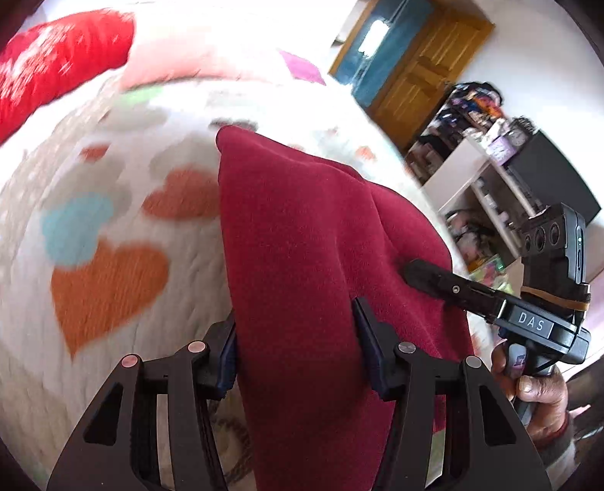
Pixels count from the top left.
Prompt: Which is at less depth: the spot at (255, 403) or the spot at (325, 254)?
Response: the spot at (255, 403)

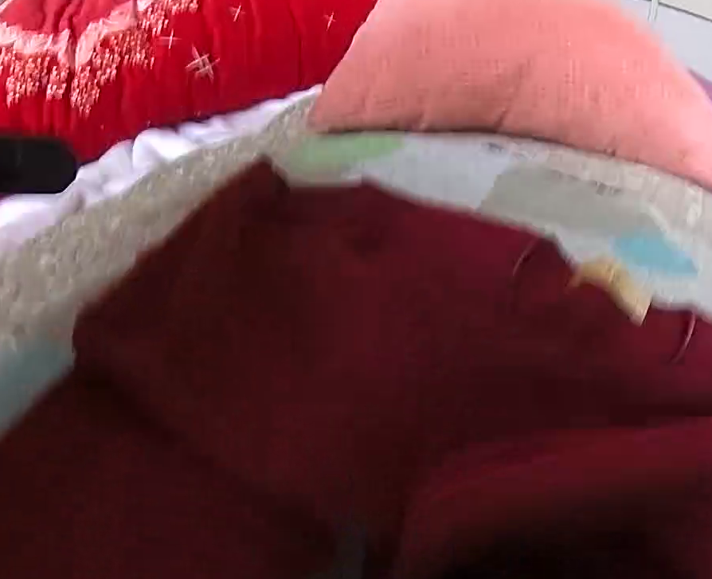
Prompt: Which is at less depth: the spot at (287, 191) or the spot at (113, 483)?
Response: the spot at (113, 483)

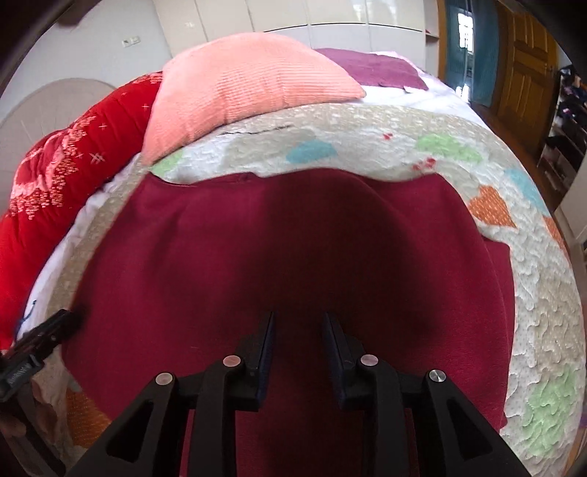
Prompt: Which is at less depth: the spot at (316, 121) or the spot at (437, 140)?
Response: the spot at (437, 140)

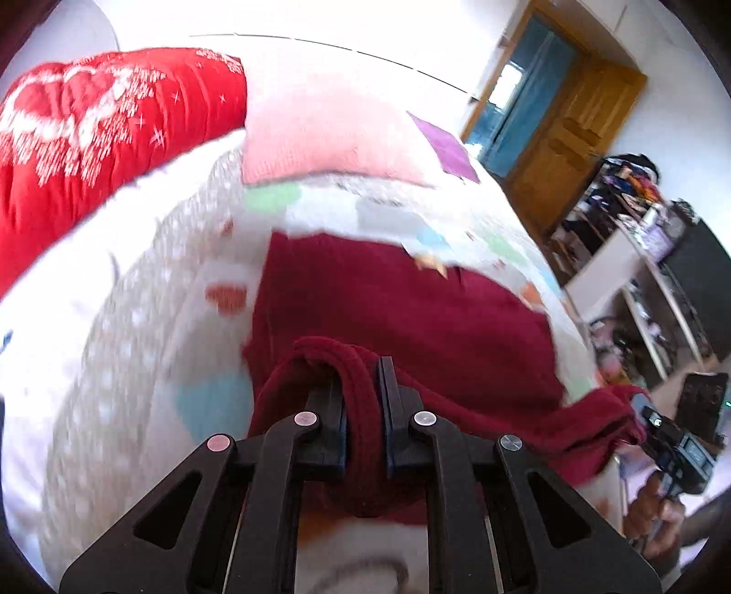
Prompt: Which is at less depth: the spot at (441, 79) or the spot at (437, 349)?
Response: the spot at (437, 349)

